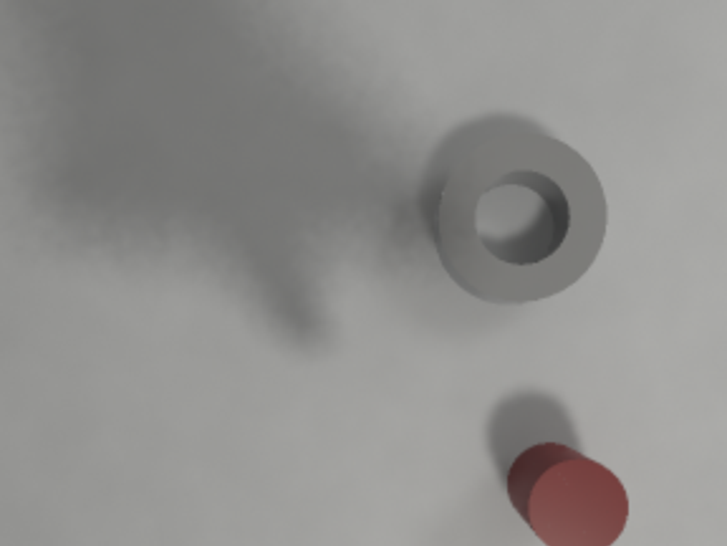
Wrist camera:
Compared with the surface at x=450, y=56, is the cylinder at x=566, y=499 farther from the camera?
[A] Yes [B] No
[B] No
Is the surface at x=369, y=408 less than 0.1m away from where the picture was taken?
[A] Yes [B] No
[B] No
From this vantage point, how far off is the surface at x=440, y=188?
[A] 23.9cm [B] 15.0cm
[A] 23.9cm
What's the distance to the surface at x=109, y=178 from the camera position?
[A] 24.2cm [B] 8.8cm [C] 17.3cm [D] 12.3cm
[A] 24.2cm
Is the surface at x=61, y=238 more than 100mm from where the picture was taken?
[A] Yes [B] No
[A] Yes
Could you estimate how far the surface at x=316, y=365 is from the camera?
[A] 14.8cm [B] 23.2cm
[B] 23.2cm
